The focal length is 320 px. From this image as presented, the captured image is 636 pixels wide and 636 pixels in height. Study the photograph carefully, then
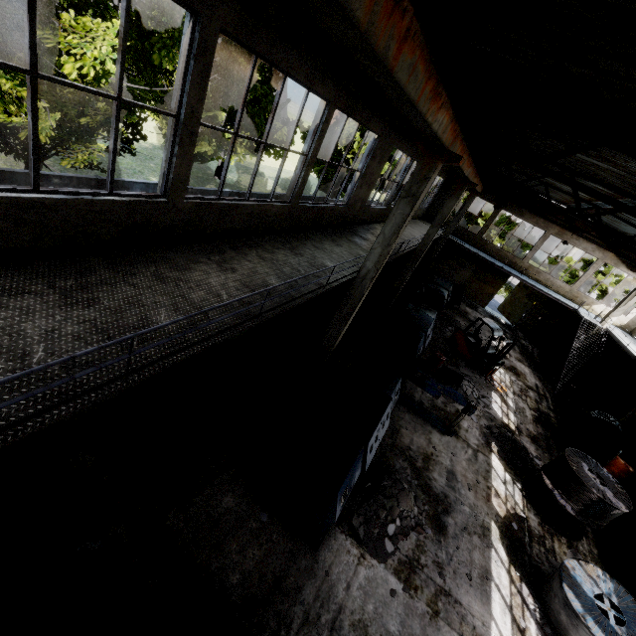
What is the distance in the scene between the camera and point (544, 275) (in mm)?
25656

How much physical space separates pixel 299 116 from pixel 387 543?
10.1 metres

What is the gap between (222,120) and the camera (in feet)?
59.1

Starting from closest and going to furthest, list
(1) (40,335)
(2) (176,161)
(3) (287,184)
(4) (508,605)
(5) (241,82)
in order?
1. (1) (40,335)
2. (2) (176,161)
3. (4) (508,605)
4. (5) (241,82)
5. (3) (287,184)

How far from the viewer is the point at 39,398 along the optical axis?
297 centimetres

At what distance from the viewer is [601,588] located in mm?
7777

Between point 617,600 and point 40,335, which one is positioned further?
point 617,600

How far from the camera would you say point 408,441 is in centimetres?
1065

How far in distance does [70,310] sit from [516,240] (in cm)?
5358

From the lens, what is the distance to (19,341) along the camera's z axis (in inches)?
132

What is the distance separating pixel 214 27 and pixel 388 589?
1056 cm

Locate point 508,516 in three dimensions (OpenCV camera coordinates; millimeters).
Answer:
(5882, 6127, 9828)

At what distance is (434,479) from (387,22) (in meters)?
10.7

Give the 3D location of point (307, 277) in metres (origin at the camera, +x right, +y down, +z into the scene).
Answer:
(-0.25, -0.98, 7.73)

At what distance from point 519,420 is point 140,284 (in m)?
16.6

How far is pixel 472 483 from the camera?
10.3 meters

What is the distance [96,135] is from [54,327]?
9.18m

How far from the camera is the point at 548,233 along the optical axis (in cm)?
2475

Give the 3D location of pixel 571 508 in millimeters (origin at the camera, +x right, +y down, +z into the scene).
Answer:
(7978, 5980, 9992)

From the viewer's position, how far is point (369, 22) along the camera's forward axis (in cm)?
248

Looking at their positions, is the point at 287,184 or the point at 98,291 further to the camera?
the point at 287,184

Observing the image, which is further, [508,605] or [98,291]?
[508,605]

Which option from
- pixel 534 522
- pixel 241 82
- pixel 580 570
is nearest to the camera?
pixel 580 570
